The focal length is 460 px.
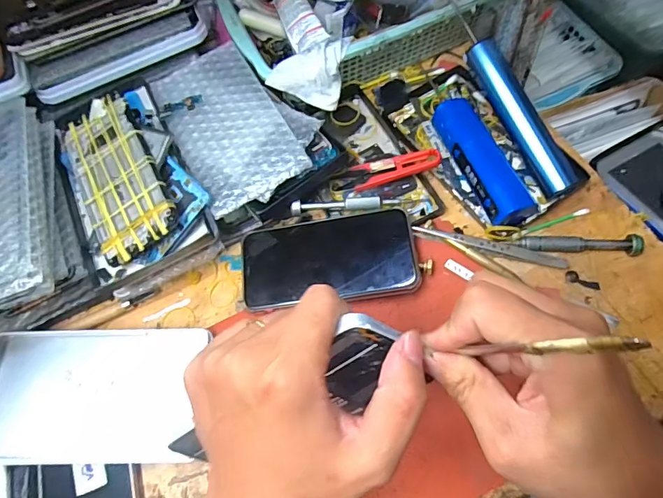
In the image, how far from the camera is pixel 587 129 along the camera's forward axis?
53.9 centimetres

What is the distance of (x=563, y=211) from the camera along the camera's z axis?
0.406 m

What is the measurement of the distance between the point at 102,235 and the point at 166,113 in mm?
123

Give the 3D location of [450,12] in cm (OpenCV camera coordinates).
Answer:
(11.1, -22.3, 42.9)

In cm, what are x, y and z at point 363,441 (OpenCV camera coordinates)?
(1.4, 8.8, 20.7)

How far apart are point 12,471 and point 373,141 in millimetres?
412

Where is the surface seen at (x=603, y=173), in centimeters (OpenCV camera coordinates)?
(25.5, -7.1, 42.6)

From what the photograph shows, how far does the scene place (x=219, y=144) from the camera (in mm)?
397

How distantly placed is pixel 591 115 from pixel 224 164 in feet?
1.443

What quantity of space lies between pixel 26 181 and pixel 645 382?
1.586 feet

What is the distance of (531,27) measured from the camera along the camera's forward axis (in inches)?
14.92

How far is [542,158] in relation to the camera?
15.47 inches

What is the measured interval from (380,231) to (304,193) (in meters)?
0.076

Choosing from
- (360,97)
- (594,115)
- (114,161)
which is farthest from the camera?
(594,115)

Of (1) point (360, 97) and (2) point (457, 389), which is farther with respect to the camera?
(1) point (360, 97)

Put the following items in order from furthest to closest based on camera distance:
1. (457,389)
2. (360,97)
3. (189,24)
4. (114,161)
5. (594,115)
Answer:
(594,115), (360,97), (189,24), (114,161), (457,389)

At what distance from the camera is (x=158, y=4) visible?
41.3cm

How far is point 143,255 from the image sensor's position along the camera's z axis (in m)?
0.367

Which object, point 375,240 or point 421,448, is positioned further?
point 375,240

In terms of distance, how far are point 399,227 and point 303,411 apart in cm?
22.1

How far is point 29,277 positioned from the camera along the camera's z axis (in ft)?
1.032

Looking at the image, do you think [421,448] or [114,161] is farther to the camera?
[114,161]

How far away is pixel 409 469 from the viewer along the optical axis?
328 millimetres
